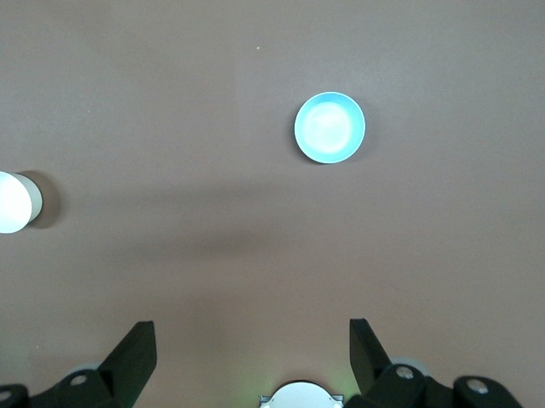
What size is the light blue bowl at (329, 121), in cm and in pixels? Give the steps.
Actual size ≈ 12.4 cm
Edge pixels: (329, 92), (329, 162)
Size in pixels = 162 − 92 = 70 px
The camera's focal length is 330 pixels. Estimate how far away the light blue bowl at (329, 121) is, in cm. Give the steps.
Depth = focal length × actual size ÷ size in pixels = 330 × 12.4 ÷ 70 = 58.5 cm
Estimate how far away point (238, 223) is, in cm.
65.7
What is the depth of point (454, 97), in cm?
58.7
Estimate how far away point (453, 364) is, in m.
0.70
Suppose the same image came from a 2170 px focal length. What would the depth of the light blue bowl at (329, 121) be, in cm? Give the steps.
Depth = focal length × actual size ÷ size in pixels = 2170 × 12.4 ÷ 70 = 384.4 cm
